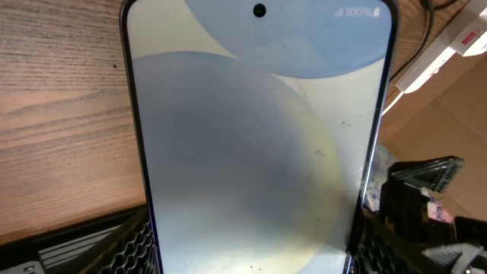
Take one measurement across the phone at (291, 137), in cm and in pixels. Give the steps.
Physical size: about 7.6 cm
Edge pixels: (137, 137), (376, 137)
Apparent size = 376 - 137 = 239 px
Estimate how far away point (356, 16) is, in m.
0.065
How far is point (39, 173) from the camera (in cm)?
20.8
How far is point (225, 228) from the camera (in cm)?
9.1
